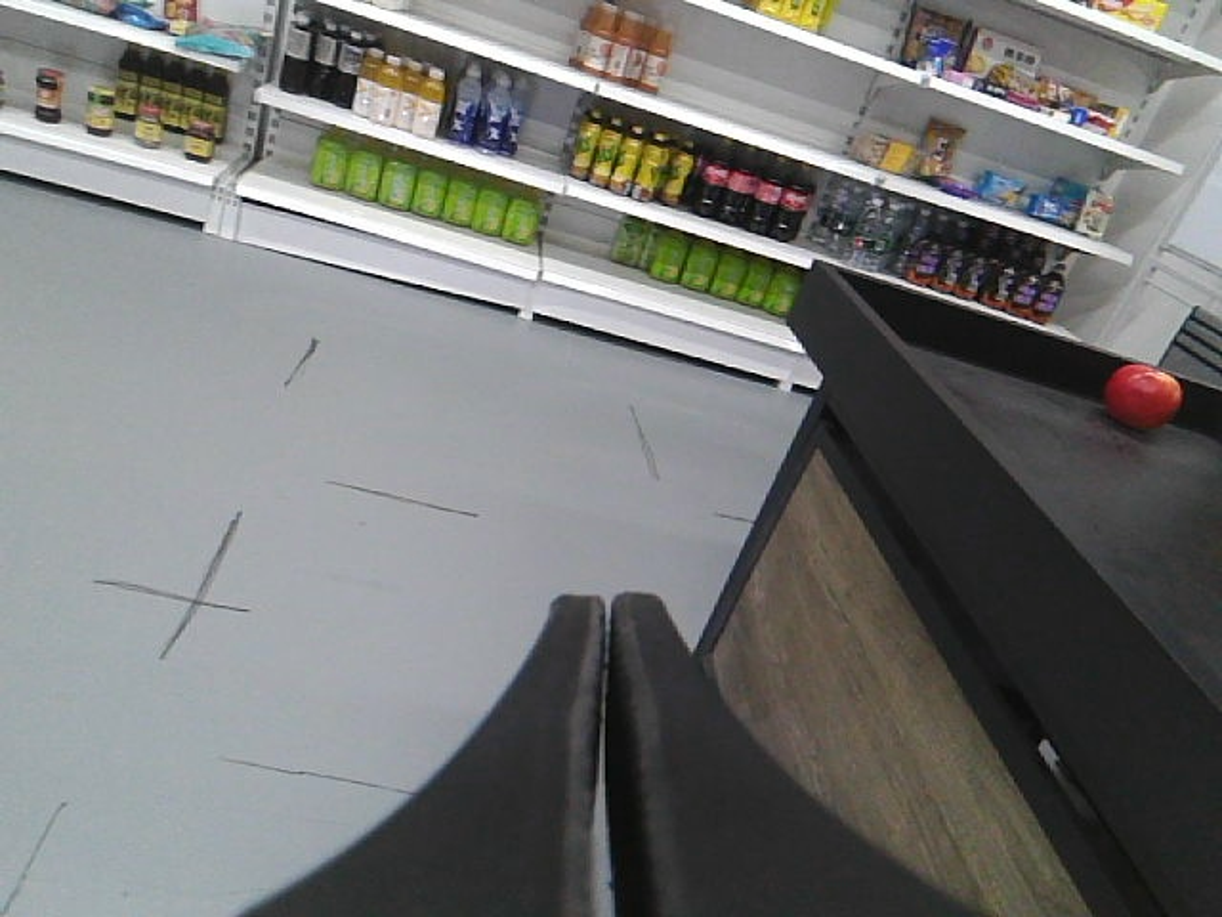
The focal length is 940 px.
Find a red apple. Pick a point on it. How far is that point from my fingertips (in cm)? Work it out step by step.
Where the fingertips would meet: pixel (608, 663), depth ~ 12.0 cm
Red apple: pixel (1142, 396), depth ~ 133.3 cm
Ahead = object depth - fingertip depth = 133.3 - 12.0 = 121.3 cm
Right of the fingertips ~ 74.8 cm
Down from the fingertips ~ -7.4 cm
Distance = sqrt(ahead**2 + right**2 + down**2) = sqrt(121.3**2 + 74.8**2 + (-7.4)**2) = 142.7 cm
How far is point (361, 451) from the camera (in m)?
1.996
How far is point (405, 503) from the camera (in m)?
1.882
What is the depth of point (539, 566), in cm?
183.0
